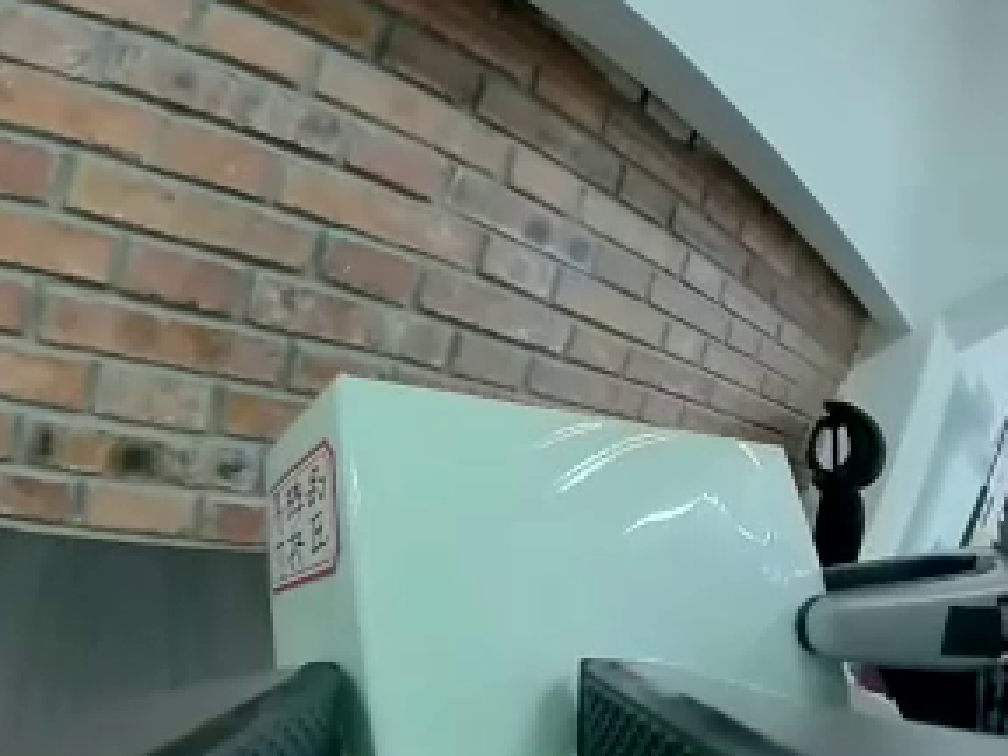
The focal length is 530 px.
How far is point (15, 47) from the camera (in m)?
0.319
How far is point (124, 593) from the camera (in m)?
0.411
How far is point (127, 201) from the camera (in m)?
0.409
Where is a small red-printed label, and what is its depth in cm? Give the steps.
Location: (302, 505)
Edge pixels: (304, 460), (304, 582)
Size in the image = 582 − 460 = 122 px
Physical size ≈ 2.6 cm
Distance from the camera = focal length × physical size ÷ size in the image = 530 × 2.6 ÷ 122 = 11.3 cm
